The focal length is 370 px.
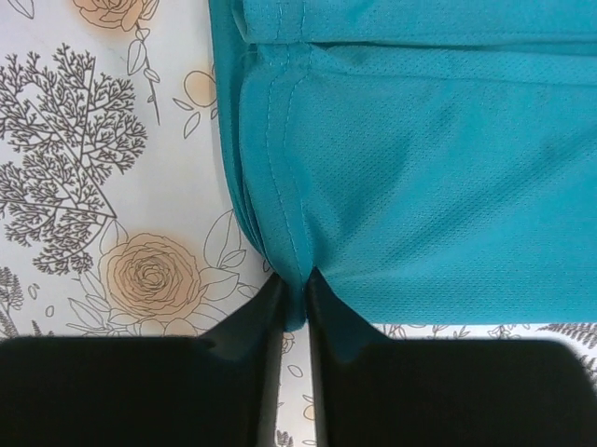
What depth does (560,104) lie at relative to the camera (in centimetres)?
13.2

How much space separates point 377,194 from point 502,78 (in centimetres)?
5.9

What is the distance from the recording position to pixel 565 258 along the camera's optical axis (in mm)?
149

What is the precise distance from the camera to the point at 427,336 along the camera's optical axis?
0.165m

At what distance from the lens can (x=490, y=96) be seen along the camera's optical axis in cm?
13.1

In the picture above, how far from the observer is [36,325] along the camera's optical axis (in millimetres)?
153

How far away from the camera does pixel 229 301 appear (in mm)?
155

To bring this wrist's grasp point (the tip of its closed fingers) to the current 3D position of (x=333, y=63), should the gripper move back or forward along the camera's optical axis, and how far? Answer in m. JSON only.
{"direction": "back", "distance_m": 0.024}

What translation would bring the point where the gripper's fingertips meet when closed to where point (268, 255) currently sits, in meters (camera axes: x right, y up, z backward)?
(-0.010, 0.008, 0.010)

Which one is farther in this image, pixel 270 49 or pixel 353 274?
pixel 353 274

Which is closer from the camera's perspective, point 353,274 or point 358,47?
point 358,47

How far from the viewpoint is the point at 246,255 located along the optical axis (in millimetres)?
149

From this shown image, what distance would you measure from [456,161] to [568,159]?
0.043m

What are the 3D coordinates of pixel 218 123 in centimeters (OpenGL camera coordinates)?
(-2.9, 3.8, -13.4)

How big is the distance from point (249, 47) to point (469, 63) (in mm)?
76

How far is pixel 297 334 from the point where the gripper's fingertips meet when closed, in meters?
0.031

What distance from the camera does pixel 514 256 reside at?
0.149 m

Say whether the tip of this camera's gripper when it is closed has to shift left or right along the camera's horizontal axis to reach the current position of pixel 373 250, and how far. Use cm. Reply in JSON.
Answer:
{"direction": "right", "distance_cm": 3.1}

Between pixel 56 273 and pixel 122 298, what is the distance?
0.090 feet

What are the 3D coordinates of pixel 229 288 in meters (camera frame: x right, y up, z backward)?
(-0.029, -0.025, -0.153)

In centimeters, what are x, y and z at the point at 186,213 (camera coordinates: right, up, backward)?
(-4.4, 0.5, -14.3)

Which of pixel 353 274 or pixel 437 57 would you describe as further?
pixel 353 274

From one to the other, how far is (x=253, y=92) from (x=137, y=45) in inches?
1.68

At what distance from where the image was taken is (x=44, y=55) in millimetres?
124

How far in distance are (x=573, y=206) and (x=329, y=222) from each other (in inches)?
3.82
